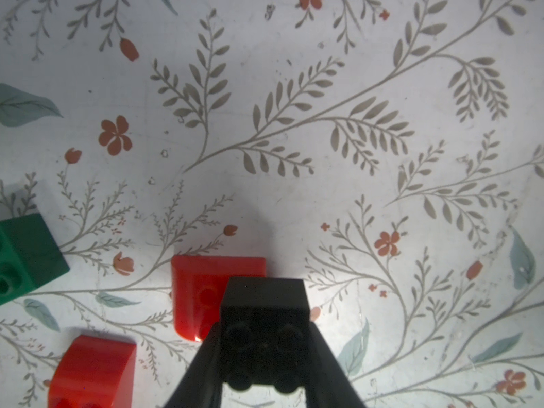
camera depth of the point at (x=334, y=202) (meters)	0.114
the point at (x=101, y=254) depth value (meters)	0.113
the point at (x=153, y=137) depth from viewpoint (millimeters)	106
